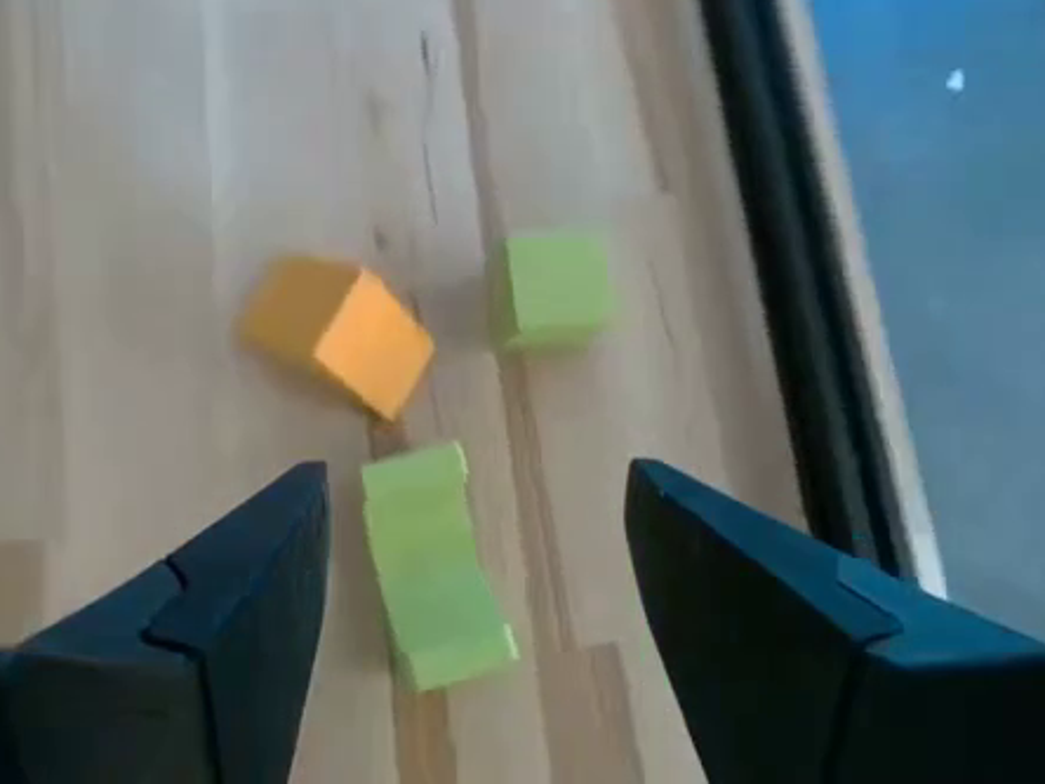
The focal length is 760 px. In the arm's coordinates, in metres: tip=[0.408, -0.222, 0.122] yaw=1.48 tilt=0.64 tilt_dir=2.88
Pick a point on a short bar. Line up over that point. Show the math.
Short bar: at (436, 570)
Where the gripper would land: (397, 533)
Error right in the picture ≈ 0.012 m
Error up in the picture ≈ -0.010 m
Picture right, in the arm's axes = (cos(yaw), sin(yaw)) = (cos(1.48), sin(1.48)) = (0.091, 0.996)
Picture up, in the arm's axes = (-sin(yaw), cos(yaw)) = (-0.996, 0.091)
Move = error right * picture right + error up * picture up = 0.012 * (0.091, 0.996) + (-0.010) * (-0.996, 0.091) = (0.011, 0.011) m
New position = tip + move = (0.408, -0.222) + (0.011, 0.011) = (0.419, -0.211) m
Distance to move = sqrt(0.011^2 + 0.011^2) = 0.016 m
Already lined up (within 0.02 m)? 0.016 < 0.02, so yes
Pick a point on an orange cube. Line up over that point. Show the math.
Orange cube: at (337, 335)
Where the gripper would land: (397, 533)
Error right in the picture ≈ -0.020 m
Error up in the picture ≈ 0.053 m
Picture right, in the arm's axes = (cos(yaw), sin(yaw)) = (cos(1.48), sin(1.48)) = (0.091, 0.996)
Picture up, in the arm's axes = (-sin(yaw), cos(yaw)) = (-0.996, 0.091)
Move = error right * picture right + error up * picture up = -0.020 * (0.091, 0.996) + 0.053 * (-0.996, 0.091) = (-0.055, -0.015) m
New position = tip + move = (0.408, -0.222) + (-0.055, -0.015) = (0.353, -0.237) m
Distance to move = sqrt((-0.055)^2 + (-0.015)^2) = 0.057 m
Already lined up (within 0.02 m)? 0.057 >= 0.02, so no
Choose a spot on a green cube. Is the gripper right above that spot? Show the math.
Green cube: at (554, 290)
Where the gripper would land: (397, 533)
Error right in the picture ≈ 0.043 m
Error up in the picture ≈ 0.069 m
Picture right, in the arm's axes = (cos(yaw), sin(yaw)) = (cos(1.48), sin(1.48)) = (0.091, 0.996)
Picture up, in the arm's axes = (-sin(yaw), cos(yaw)) = (-0.996, 0.091)
Move = error right * picture right + error up * picture up = 0.043 * (0.091, 0.996) + 0.069 * (-0.996, 0.091) = (-0.065, 0.049) m
New position = tip + move = (0.408, -0.222) + (-0.065, 0.049) = (0.343, -0.173) m
Distance to move = sqrt((-0.065)^2 + 0.049^2) = 0.081 m
Lined up (within 0.02 m)? 0.081 >= 0.02, so no
